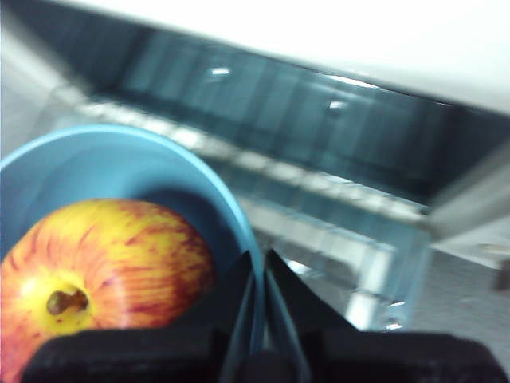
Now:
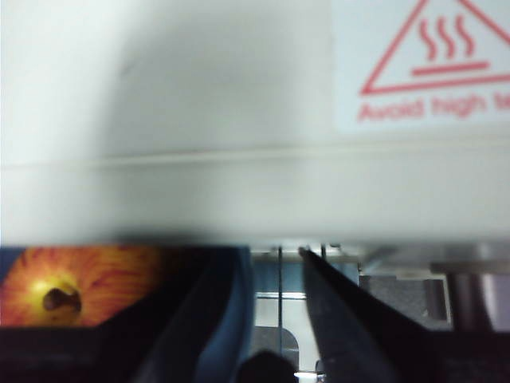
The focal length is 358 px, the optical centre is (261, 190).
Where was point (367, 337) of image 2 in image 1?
on the gripper
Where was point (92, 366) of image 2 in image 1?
on the gripper
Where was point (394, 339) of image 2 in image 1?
on the gripper
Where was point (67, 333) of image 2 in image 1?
on the gripper
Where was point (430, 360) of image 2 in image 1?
on the gripper
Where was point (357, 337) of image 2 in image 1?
on the gripper
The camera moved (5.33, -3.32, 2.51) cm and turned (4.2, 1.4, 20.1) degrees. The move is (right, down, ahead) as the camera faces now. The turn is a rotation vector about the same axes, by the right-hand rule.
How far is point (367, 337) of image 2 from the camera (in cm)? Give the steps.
Same point in image 1: it moves with the camera, so can't triangulate
Depth ≈ 7.8 cm
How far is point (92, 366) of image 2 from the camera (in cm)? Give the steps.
Same point in image 1: it moves with the camera, so can't triangulate
Depth ≈ 5.3 cm
